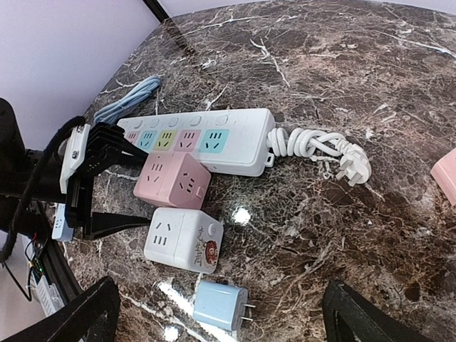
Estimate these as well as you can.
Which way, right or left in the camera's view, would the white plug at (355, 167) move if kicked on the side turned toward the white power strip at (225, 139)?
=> right
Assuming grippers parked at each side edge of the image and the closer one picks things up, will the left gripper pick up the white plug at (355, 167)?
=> no
